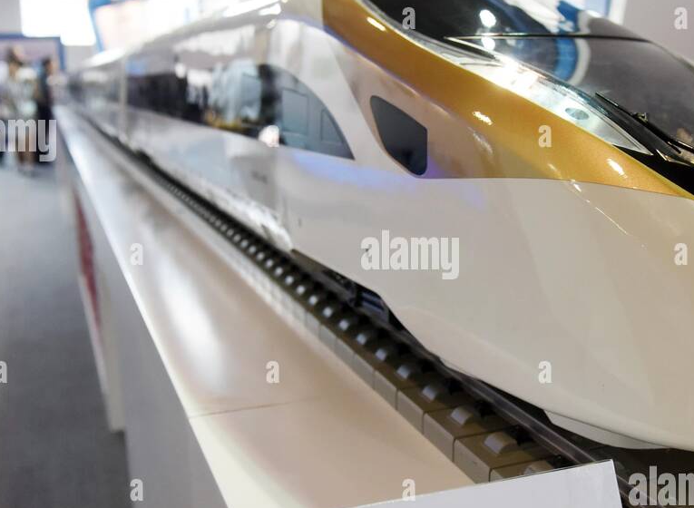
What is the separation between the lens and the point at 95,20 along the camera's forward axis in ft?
83.1

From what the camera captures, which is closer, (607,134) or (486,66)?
(607,134)

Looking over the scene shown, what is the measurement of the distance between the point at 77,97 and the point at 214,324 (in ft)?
57.0

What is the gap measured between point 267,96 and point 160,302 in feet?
3.11

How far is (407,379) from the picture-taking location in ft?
7.96

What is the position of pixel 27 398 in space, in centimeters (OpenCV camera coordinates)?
(-215, 98, 589)

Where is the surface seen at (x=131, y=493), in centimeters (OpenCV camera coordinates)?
(-111, 123, 442)

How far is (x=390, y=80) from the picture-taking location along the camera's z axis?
239 centimetres

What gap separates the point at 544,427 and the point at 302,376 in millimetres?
834

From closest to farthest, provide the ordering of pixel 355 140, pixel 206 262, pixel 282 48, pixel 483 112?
pixel 483 112, pixel 355 140, pixel 282 48, pixel 206 262

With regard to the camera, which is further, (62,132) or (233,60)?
(62,132)

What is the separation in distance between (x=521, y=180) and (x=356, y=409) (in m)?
0.83

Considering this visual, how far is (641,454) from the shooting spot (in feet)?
6.53

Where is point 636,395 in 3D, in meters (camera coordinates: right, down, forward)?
(0.57, 0.28, 1.63)

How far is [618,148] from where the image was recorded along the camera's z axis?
179 centimetres

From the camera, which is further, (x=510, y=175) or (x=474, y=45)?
(x=474, y=45)

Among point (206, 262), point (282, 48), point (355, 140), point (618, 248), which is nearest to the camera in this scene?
point (618, 248)

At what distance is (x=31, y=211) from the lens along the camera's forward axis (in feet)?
42.5

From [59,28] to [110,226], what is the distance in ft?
82.3

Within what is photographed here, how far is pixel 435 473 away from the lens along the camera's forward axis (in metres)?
1.93

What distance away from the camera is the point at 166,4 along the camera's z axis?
72.3 ft

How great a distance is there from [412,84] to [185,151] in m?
3.59

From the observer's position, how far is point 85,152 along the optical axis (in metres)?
10.1
